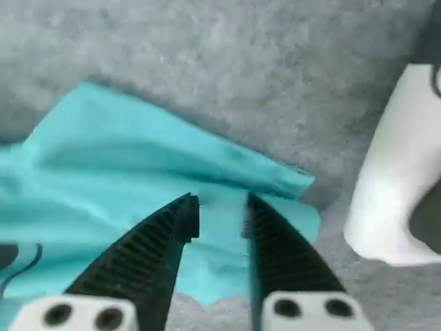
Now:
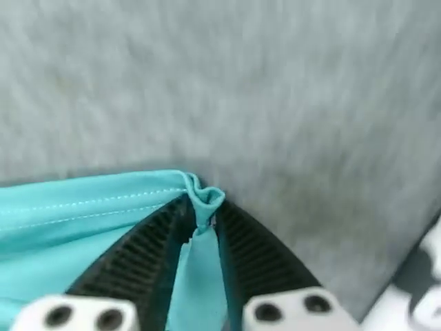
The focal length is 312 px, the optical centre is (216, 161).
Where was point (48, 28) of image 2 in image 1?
out of view
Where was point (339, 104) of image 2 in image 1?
out of view
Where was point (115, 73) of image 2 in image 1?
out of view
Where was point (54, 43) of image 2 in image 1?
out of view
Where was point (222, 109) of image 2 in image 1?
out of view
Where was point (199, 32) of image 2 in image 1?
out of view
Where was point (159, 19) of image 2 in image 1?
out of view
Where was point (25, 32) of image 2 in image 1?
out of view
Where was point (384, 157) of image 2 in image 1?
out of view
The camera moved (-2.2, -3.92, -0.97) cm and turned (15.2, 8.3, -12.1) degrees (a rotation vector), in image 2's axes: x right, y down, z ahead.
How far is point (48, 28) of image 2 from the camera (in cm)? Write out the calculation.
In image 1: out of view, so can't triangulate
Estimated depth ≈ 10.2 cm
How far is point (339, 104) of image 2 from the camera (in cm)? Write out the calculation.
In image 1: out of view, so can't triangulate
Estimated depth ≈ 10.8 cm
